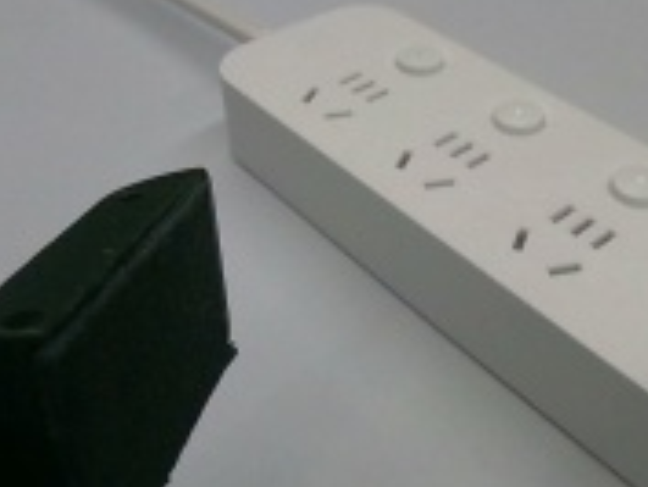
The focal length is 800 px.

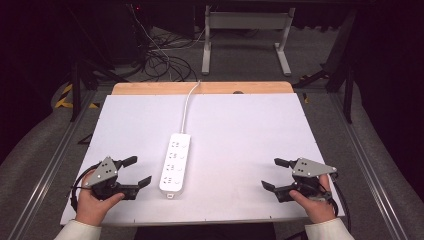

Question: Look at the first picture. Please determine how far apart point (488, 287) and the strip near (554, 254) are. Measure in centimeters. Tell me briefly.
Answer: A string stretched from point (488, 287) to the strip near (554, 254) would measure 1.7cm.

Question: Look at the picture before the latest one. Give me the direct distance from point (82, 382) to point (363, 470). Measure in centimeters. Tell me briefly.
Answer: Going straight from point (82, 382) to point (363, 470) covers 11.3cm.

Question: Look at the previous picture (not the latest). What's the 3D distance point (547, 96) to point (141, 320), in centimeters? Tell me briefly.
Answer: From point (547, 96) to point (141, 320) it is 17.3cm.

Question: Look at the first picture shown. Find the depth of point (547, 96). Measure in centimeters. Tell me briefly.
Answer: Point (547, 96) lies at roughly 22.9cm from the camera.

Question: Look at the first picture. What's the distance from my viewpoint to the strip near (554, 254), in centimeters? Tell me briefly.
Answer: The strip near (554, 254) sits 17.9cm from the camera.

